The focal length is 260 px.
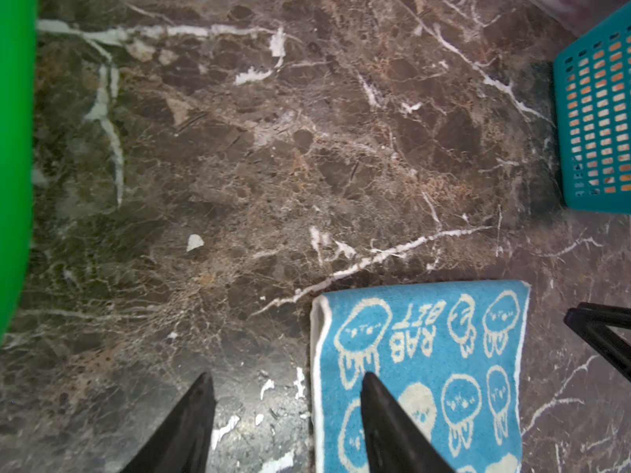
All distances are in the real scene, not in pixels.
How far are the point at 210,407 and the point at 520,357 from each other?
36.0 centimetres

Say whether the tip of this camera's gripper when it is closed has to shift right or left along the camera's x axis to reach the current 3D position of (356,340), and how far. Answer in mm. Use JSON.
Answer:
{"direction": "right", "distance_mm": 42}

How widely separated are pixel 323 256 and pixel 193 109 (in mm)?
127

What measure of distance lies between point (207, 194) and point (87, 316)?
0.286 ft

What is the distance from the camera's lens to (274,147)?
18.2 cm

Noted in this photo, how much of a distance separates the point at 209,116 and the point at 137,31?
0.182ft

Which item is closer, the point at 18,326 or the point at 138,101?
the point at 18,326

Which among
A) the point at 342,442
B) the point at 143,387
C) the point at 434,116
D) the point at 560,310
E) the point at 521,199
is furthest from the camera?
the point at 560,310

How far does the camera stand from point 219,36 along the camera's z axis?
16.4cm

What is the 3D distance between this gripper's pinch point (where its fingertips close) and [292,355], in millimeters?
96

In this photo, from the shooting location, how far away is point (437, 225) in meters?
0.269

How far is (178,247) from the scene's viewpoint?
0.148 meters

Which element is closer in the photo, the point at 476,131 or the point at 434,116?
the point at 434,116

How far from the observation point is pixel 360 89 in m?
0.224

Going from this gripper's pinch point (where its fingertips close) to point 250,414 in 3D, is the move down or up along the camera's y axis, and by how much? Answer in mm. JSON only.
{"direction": "down", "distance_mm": 57}

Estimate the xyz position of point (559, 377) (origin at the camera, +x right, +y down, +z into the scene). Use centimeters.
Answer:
(31.4, 17.2, 38.6)

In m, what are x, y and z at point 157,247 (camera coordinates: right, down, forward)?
(-0.090, 0.006, 0.142)

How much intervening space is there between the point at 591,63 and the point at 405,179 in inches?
12.13

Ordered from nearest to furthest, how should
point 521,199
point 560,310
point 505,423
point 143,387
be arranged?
point 143,387 → point 505,423 → point 521,199 → point 560,310

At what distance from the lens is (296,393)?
0.187 meters

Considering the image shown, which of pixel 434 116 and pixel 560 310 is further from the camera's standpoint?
pixel 560 310

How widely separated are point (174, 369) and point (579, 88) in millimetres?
526

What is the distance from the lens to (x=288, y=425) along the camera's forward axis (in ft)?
0.601

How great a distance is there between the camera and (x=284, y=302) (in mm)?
184

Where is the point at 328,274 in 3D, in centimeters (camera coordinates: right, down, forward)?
(0.9, 2.7, 20.4)

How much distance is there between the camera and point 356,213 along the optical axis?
0.219 metres

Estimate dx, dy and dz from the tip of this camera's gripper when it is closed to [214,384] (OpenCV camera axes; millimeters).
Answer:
(-51, 34, 63)
